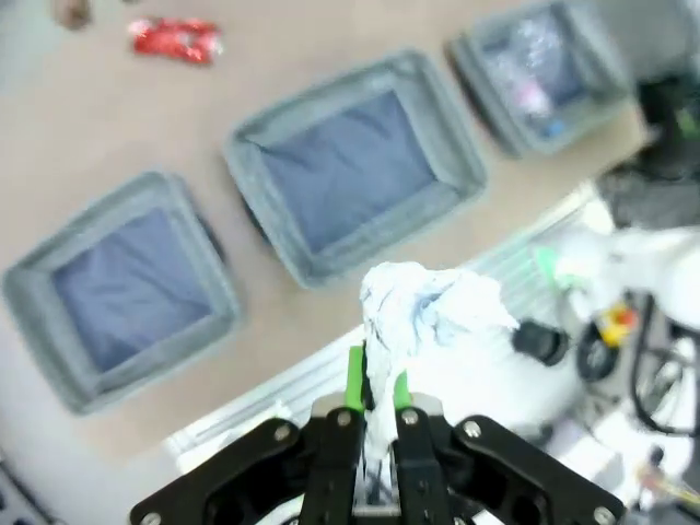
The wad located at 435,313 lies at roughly five inches from the camera.
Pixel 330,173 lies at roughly twenty inches from the camera.
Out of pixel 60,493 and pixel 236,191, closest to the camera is pixel 236,191.
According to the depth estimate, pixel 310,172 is twenty inches from the camera.
